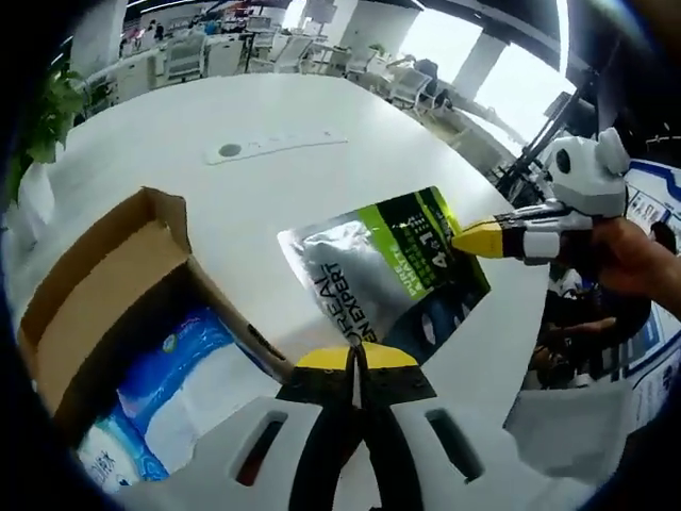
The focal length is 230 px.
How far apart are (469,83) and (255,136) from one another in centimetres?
526.9

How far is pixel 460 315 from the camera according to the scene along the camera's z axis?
0.520ft

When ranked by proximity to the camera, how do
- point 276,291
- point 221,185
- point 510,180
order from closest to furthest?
point 276,291 → point 221,185 → point 510,180

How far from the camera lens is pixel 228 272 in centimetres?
21.0

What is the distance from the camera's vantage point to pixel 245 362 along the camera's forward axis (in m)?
0.116

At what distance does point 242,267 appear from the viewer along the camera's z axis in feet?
0.716

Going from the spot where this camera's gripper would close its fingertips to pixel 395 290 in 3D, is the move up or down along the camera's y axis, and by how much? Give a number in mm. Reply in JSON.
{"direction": "up", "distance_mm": 23}

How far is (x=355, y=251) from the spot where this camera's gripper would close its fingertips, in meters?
0.050

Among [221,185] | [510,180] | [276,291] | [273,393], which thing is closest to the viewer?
[273,393]

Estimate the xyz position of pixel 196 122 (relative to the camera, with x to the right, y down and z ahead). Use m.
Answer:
(-0.327, -0.265, 0.342)

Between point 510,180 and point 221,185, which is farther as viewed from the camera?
point 510,180

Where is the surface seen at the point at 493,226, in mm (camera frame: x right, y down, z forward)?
(117, -17, 157)

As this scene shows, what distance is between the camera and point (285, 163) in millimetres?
338

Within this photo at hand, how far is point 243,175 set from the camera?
0.295m

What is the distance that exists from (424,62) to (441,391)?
12.114 feet

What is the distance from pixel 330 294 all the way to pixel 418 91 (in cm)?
337.9

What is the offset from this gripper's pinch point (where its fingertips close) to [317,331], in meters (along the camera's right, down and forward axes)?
(-0.029, 0.031, 0.082)

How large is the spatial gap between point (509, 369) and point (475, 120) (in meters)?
2.197

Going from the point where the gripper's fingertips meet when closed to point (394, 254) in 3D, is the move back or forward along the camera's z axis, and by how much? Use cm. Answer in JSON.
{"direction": "forward", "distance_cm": 2.9}

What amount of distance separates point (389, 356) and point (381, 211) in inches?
4.06

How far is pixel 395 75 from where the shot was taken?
233.2 centimetres

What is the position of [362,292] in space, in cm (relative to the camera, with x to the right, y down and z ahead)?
(0.7, 2.6, 13.1)

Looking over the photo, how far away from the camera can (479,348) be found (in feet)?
0.813

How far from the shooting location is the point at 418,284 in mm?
153

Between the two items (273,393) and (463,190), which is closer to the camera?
(273,393)

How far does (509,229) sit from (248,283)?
241 mm

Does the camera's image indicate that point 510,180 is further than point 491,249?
Yes
